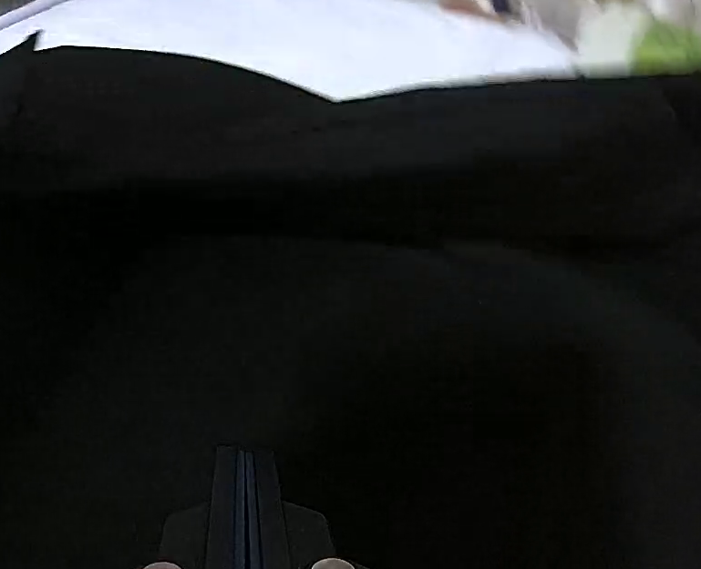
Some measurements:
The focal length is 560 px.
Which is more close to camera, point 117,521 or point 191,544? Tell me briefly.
Of point 191,544 and point 117,521, the one nearer the lens is point 191,544.

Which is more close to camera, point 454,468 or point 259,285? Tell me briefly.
Of point 259,285 and point 454,468, the one nearer the lens is point 454,468.

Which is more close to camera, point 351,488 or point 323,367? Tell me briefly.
Of point 323,367 and point 351,488, the one nearer the lens is point 351,488.

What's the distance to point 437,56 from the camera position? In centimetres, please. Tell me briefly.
The camera is separated from point 437,56 by 36.1 cm.

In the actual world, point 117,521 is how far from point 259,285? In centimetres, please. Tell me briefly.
distance from point 117,521 to point 259,285 is roughly 9.3 cm

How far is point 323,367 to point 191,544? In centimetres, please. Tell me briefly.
Between point 323,367 and point 191,544, the distance is 9.1 cm.

